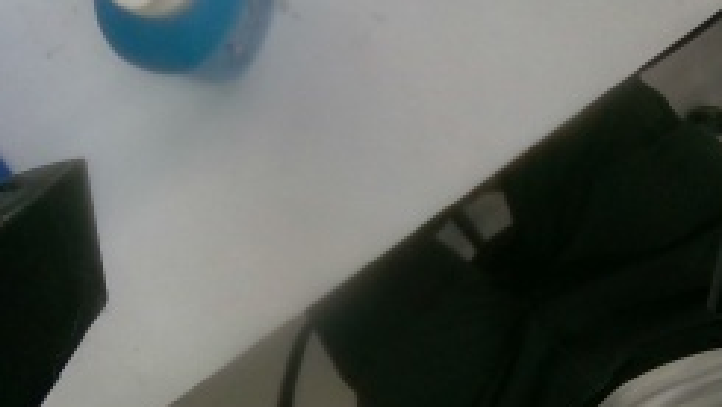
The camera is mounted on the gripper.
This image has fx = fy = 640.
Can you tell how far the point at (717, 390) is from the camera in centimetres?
46 centimeters

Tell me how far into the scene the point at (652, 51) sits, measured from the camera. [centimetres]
41 centimeters

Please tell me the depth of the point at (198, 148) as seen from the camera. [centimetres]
39 centimeters

